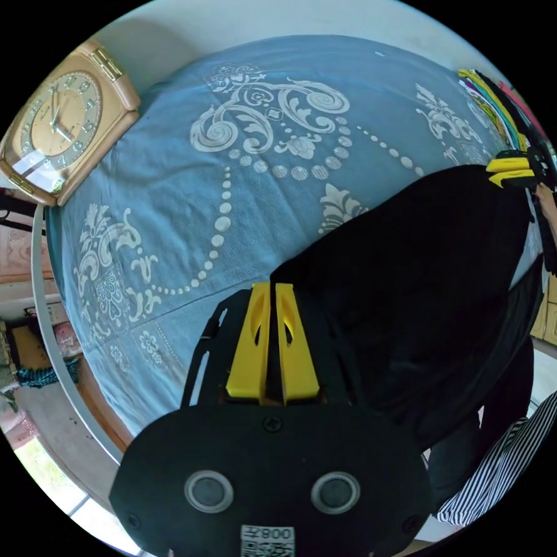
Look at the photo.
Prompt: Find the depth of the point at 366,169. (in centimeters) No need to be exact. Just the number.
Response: 16

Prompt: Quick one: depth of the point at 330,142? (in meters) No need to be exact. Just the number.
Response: 0.16

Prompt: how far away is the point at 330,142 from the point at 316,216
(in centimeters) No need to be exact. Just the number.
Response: 10

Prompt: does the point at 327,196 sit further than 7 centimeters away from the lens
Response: Yes

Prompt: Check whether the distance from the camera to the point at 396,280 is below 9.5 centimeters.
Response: No

